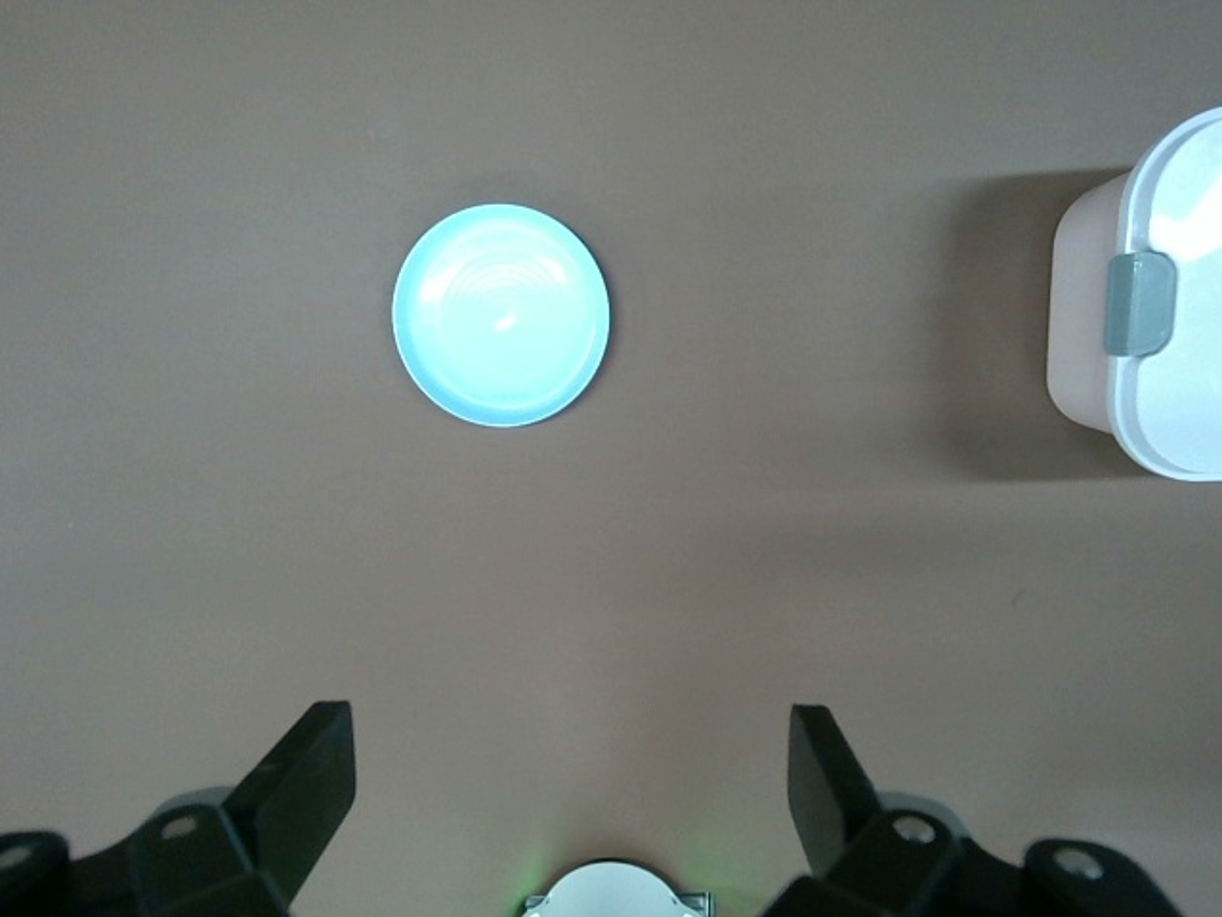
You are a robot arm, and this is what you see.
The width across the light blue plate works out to 0.183 metres.
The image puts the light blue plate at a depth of 0.627 metres.
